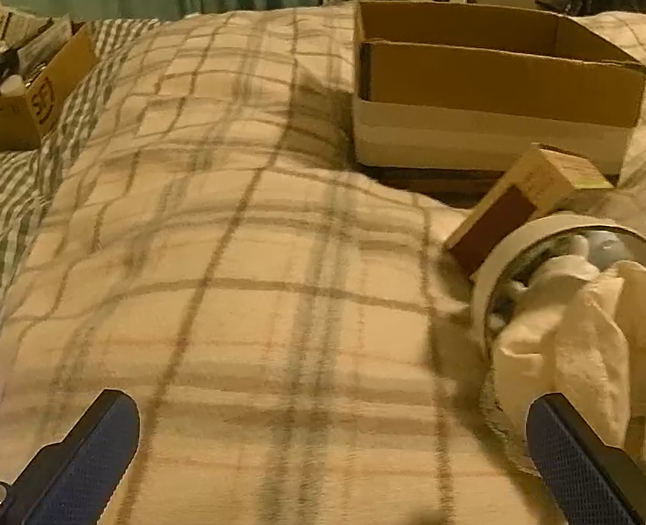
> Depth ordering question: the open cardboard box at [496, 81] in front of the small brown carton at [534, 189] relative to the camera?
no
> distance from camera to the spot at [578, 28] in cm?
36.6
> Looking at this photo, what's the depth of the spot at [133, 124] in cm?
36.6
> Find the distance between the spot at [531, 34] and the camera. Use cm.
41.7
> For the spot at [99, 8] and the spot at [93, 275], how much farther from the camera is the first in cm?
105.7
